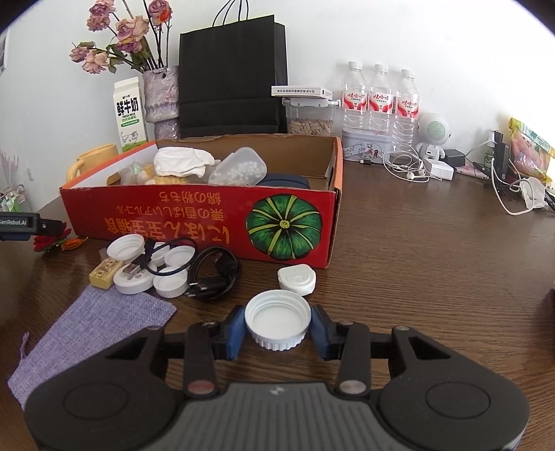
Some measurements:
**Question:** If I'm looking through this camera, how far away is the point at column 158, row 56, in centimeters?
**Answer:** 48.5 cm

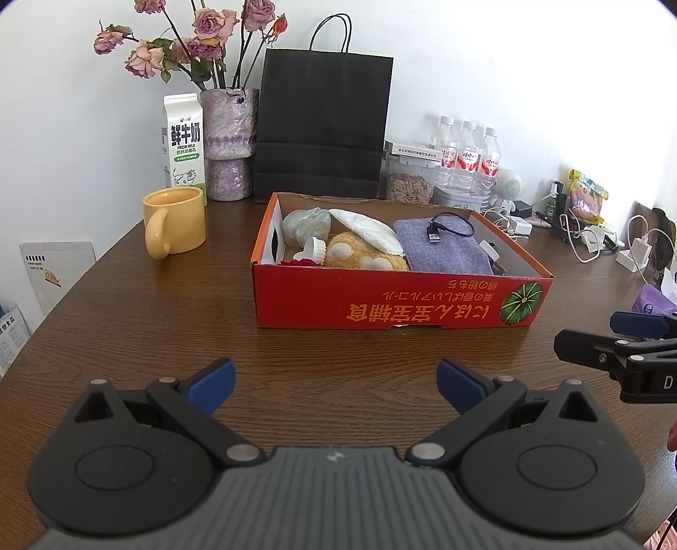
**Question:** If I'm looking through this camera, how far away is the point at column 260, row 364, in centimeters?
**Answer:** 25.9 cm

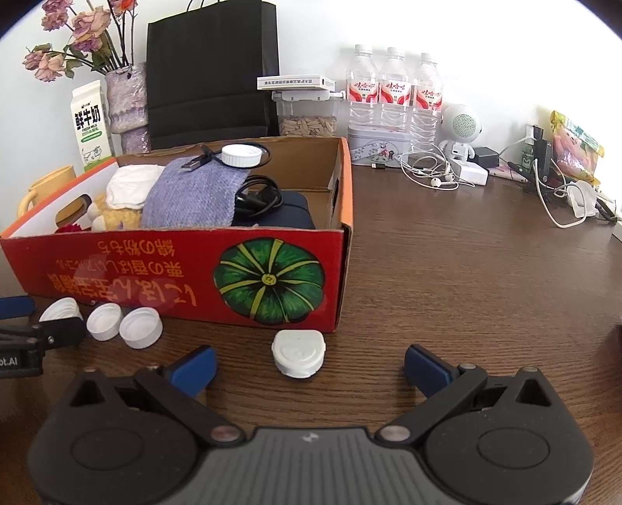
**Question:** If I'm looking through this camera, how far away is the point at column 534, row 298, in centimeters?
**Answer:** 19.3 cm

